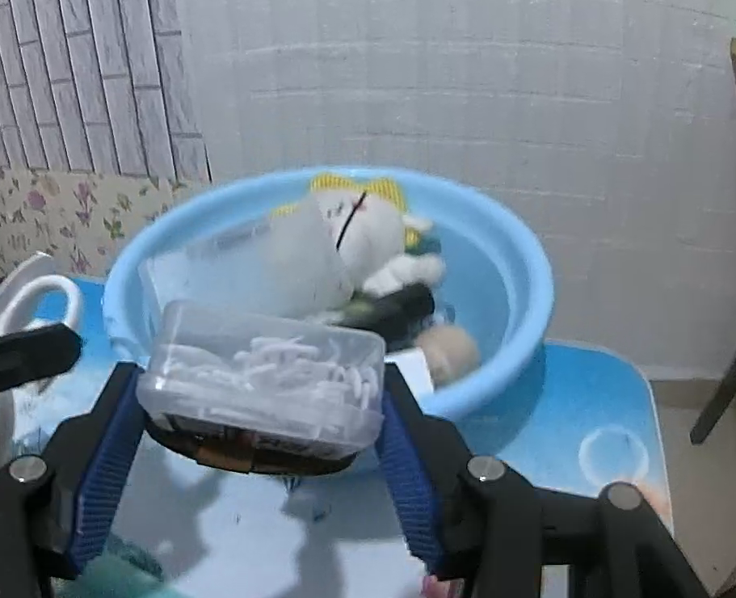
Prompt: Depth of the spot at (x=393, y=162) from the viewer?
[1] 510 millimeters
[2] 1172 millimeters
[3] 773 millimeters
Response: 3

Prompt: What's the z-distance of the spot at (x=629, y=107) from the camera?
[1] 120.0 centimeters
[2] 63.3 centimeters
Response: 2

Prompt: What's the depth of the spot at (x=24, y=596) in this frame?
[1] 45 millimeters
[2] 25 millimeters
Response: 1

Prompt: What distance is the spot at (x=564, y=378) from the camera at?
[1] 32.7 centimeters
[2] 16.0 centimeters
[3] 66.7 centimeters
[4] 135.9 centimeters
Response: 1

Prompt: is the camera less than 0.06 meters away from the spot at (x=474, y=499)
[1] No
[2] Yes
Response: 1

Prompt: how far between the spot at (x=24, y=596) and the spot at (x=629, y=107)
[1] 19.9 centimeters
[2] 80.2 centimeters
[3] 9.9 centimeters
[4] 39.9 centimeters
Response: 2

